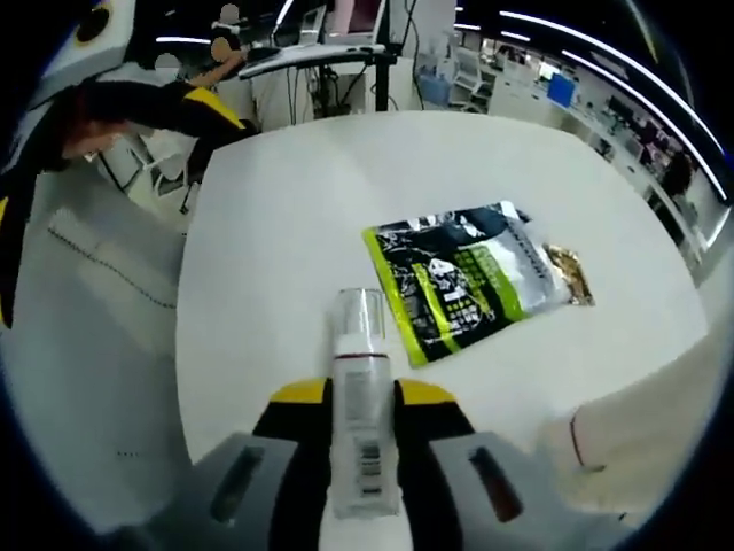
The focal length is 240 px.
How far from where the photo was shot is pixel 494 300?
0.510 ft

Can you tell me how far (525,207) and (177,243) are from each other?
0.381 meters

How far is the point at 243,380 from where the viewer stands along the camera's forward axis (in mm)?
126

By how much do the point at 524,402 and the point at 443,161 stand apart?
0.895 ft

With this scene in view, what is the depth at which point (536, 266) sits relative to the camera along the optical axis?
0.564ft

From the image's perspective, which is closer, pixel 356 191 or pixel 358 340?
pixel 358 340

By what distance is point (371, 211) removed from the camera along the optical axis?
0.210 meters

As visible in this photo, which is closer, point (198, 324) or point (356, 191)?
point (198, 324)

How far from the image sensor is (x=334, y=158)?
0.266m

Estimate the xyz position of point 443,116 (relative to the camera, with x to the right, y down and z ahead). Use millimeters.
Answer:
(153, -310, 382)

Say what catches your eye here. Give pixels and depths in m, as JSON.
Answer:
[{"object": "small brown packet", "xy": [568, 273], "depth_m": 0.169}, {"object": "white table", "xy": [275, 230], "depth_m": 0.198}, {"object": "slim white bottle", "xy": [362, 413], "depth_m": 0.090}]

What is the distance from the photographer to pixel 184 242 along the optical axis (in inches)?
7.75

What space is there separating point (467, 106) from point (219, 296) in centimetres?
341.9

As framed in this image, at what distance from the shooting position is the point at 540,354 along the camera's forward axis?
13.2 cm

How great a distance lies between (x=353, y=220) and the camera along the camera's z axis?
7.97 inches

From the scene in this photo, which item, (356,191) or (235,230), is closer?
(235,230)

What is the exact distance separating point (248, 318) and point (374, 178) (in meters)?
0.183

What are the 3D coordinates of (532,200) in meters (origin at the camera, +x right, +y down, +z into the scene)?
(0.206, -0.091, 0.233)
